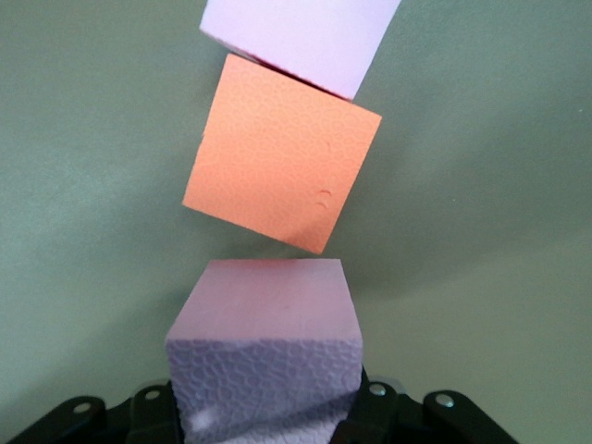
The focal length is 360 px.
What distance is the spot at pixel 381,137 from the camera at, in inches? 7.5
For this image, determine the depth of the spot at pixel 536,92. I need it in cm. 18.1
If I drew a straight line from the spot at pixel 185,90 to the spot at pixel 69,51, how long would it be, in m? 0.059
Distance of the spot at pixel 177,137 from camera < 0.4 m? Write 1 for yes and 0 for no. 1
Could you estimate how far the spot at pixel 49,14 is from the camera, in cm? 17.2
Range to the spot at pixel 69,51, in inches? 7.0
